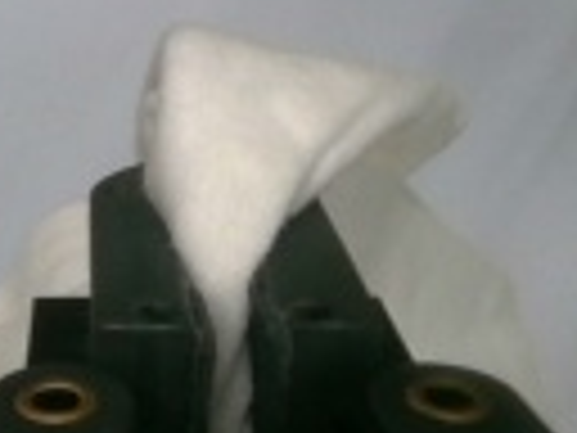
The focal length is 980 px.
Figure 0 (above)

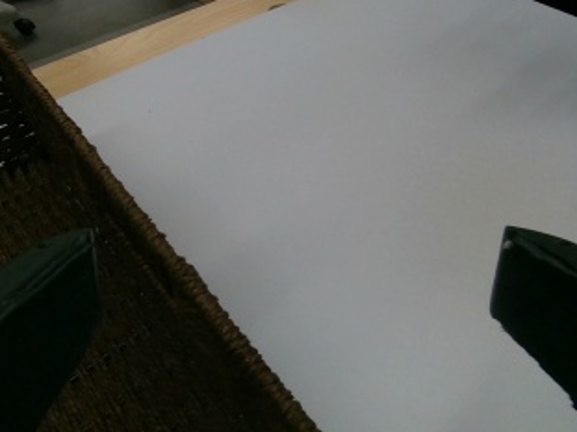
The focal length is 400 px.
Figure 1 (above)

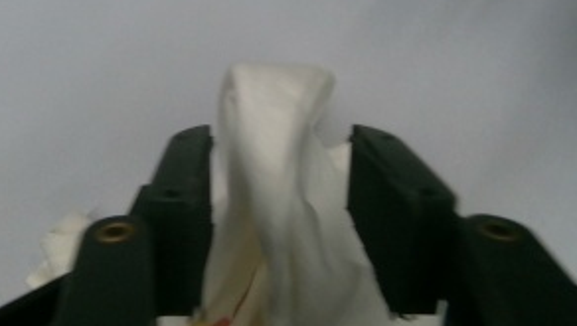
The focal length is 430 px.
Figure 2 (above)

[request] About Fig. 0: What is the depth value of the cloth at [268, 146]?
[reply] About 4.4in
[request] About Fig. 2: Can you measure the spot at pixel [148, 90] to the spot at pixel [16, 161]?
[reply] About 3.6in
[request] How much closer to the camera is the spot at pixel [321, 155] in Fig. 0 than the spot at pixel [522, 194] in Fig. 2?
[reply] 6.7in
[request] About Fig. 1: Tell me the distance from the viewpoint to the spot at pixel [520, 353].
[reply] About 10.2in
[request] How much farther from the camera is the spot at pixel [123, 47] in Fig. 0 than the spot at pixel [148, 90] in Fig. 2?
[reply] 8.0in
